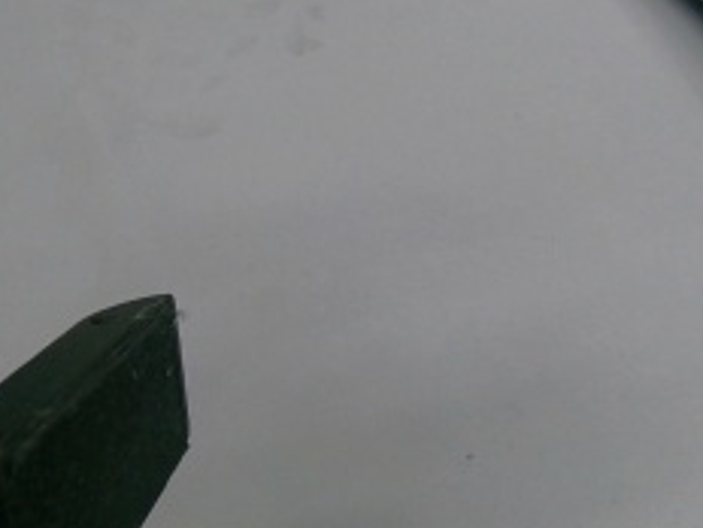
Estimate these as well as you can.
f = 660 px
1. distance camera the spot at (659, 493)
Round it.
Approx. 14 cm
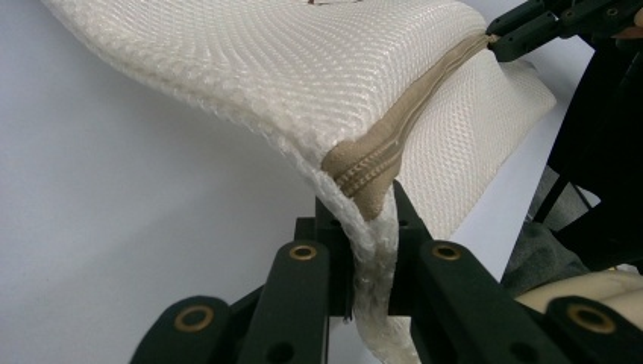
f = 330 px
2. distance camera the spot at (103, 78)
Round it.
Approx. 11 cm
